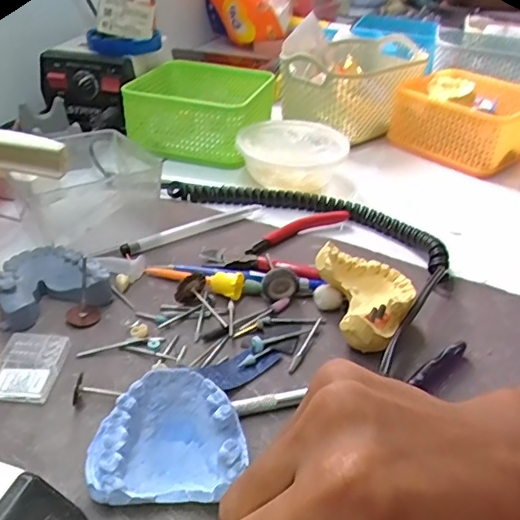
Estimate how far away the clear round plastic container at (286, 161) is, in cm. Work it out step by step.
Opposite edges: (235, 142), (348, 155)
Physical size ≈ 10.9 cm
Size in pixels = √((348 - 235)² + (155 - 142)²) = 114 px
Focal length ≈ 540 px
Depth = focal length · physical size / size in pixels = 540 · 10.9 / 114 = 51.6 cm
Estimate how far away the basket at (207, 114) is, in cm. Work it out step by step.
Opposite edges: (122, 106), (272, 106)
Physical size ≈ 16.2 cm
Size in pixels = 272 - 122 = 150 px
Depth = focal length · physical size / size in pixels = 540 · 16.2 / 150 = 58.3 cm
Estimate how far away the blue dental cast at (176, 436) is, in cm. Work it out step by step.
Opposite edges: (86, 454), (249, 455)
Physical size ≈ 7.5 cm
Size in pixels = √((249 - 86)² + (455 - 454)²) = 163 px
Depth = focal length · physical size / size in pixels = 540 · 7.5 / 163 = 24.8 cm
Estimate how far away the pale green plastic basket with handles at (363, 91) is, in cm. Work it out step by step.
Opposite edges: (279, 62), (428, 61)
Physical size ≈ 17.6 cm
Size in pixels = √((428 - 279)² + (62 - 61)²) = 149 px
Depth = focal length · physical size / size in pixels = 540 · 17.6 / 149 = 63.8 cm
